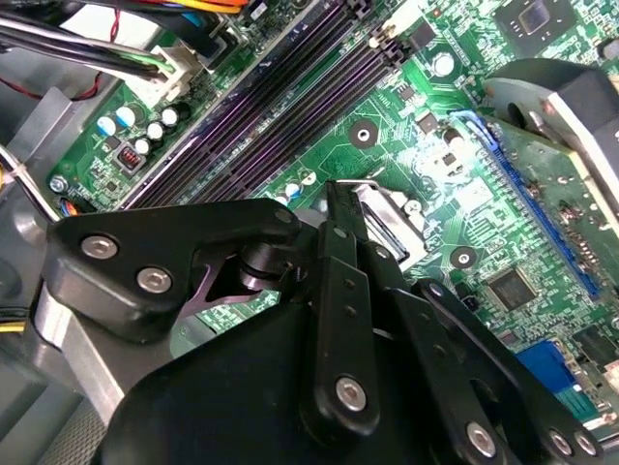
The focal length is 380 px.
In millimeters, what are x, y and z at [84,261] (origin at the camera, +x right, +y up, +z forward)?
(-40, -6, 69)

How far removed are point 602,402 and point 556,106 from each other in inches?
6.35

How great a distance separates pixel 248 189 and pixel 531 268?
0.136m

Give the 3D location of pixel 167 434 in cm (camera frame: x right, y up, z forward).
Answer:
(-1.9, -2.8, 5.1)

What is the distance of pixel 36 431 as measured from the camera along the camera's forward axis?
0.704ft

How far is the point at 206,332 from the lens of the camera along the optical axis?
8.38 inches

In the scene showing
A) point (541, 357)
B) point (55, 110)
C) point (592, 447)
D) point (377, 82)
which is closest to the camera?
point (592, 447)

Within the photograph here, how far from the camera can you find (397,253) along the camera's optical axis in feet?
0.573

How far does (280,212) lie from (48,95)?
12.5 centimetres

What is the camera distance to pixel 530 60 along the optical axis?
105mm

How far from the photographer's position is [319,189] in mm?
169

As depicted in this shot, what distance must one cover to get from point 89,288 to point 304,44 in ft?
0.366

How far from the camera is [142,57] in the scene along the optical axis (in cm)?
12.1

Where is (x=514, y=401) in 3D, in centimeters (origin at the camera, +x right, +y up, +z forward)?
(4.8, -4.0, 8.8)

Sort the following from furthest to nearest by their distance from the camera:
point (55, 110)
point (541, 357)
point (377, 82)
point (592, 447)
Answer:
point (541, 357) > point (55, 110) > point (377, 82) > point (592, 447)

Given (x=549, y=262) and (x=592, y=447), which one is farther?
(x=549, y=262)

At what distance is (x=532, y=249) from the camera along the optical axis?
0.572 feet

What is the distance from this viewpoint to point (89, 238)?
7.4 centimetres

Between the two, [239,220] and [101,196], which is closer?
[239,220]

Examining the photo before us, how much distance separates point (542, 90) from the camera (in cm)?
8.9

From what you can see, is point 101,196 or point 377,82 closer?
point 377,82

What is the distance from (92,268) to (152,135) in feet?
0.317
